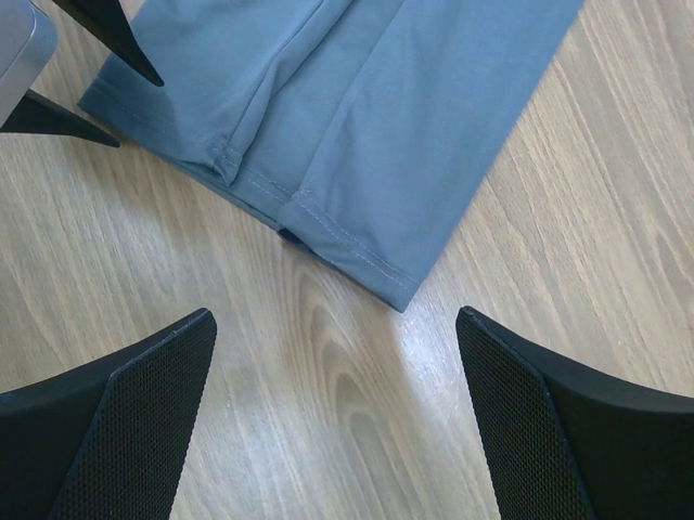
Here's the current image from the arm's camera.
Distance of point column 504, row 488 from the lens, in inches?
About 4.2 inches
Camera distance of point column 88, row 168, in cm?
About 25.1 centimetres
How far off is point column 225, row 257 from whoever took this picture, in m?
About 0.249 metres
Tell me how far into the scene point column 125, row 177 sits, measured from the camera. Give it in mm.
About 251 millimetres
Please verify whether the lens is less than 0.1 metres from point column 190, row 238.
No
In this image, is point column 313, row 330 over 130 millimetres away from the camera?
Yes
